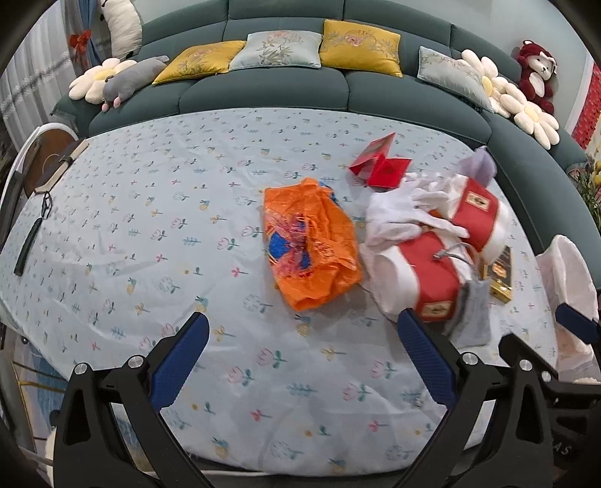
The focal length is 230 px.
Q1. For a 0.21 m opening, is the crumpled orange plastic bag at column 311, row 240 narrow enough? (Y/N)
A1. Y.

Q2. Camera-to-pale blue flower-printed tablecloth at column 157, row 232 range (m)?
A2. ~0.248 m.

